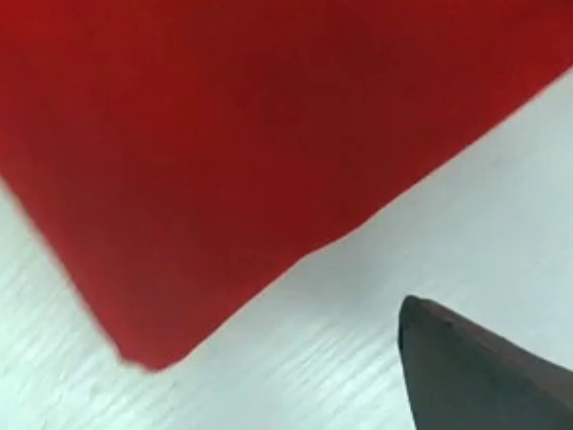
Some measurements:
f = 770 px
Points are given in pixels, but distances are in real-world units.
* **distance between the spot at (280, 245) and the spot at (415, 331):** 8.7 cm
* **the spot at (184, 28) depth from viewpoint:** 22.0 cm
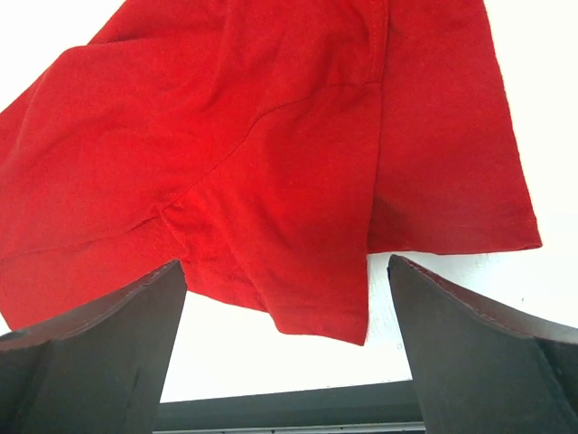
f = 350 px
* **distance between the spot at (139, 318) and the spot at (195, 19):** 24.4 cm
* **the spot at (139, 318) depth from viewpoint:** 10.3 cm
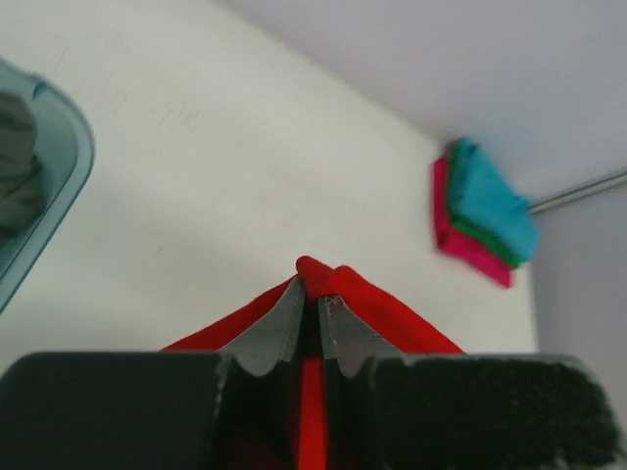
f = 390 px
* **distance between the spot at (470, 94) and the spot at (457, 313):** 41.4 cm
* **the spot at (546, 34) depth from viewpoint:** 59.3 cm
